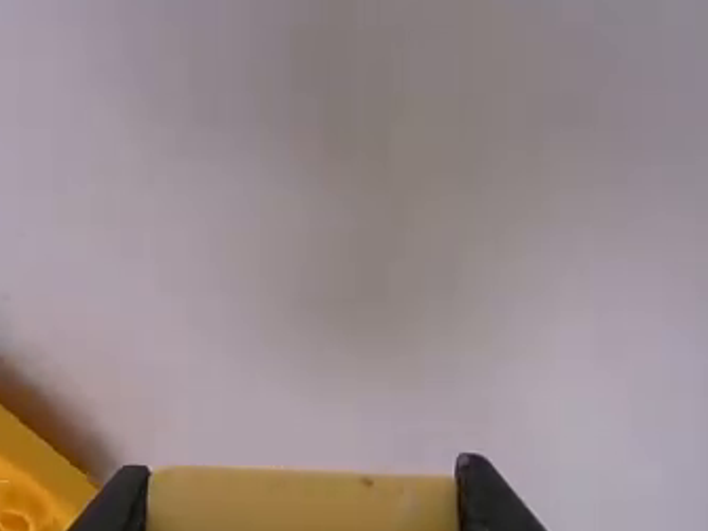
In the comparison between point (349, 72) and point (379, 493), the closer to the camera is point (379, 493).
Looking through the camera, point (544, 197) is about 13 cm away.
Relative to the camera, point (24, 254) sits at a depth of 15 cm.
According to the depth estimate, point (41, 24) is 13 cm from the camera.
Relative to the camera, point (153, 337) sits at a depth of 16 cm.
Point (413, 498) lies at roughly 9 cm from the camera.
